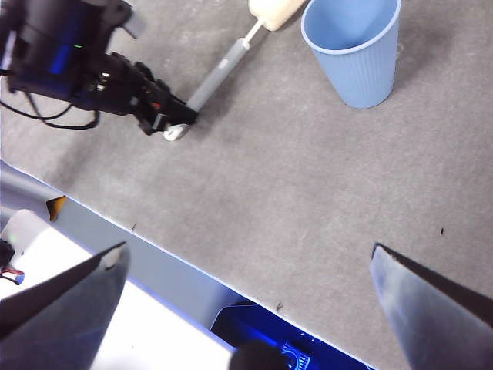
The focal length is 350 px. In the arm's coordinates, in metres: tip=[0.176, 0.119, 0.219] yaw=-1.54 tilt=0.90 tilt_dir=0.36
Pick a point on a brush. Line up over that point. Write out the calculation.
Brush: at (219, 73)
Where the gripper would land: (339, 313)
Gap right in the picture: about -0.125 m
Gap up in the picture: about 0.303 m
Picture right, in the arm's axes = (cos(yaw), sin(yaw)) = (cos(-1.54), sin(-1.54)) = (0.031, -1.000)
Picture up, in the arm's axes = (-sin(yaw), cos(yaw)) = (1.000, 0.031)
Move = gap right * picture right + gap up * picture up = -0.125 * (0.031, -1.000) + 0.303 * (1.000, 0.031) = (0.299, 0.134) m
Target = tip + move = (0.176, 0.119) + (0.299, 0.134) = (0.475, 0.253) m
Length of the move = sqrt(0.299^2 + 0.134^2) = 0.328 m
Lined up before the move (within 0.02 m)? 0.328 >= 0.02, so no
